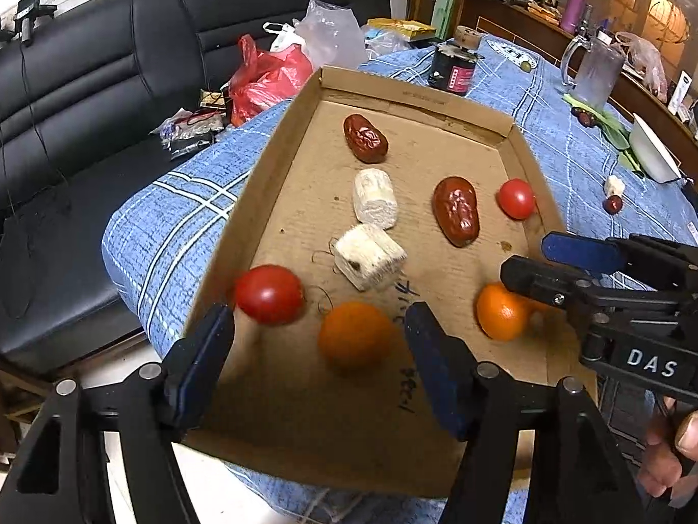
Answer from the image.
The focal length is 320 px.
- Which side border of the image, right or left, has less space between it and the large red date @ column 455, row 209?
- Right.
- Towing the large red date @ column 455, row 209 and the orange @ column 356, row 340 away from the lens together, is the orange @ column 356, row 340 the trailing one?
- Yes.
